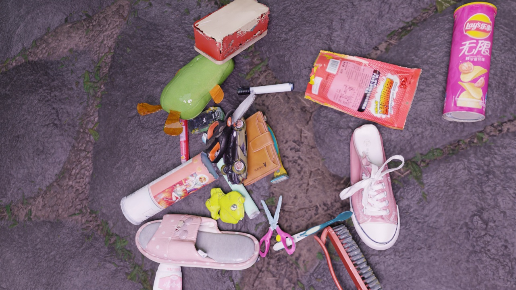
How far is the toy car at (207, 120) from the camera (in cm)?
84.2
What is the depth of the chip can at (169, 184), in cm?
81.8
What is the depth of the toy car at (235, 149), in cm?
76.3
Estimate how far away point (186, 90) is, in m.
0.778
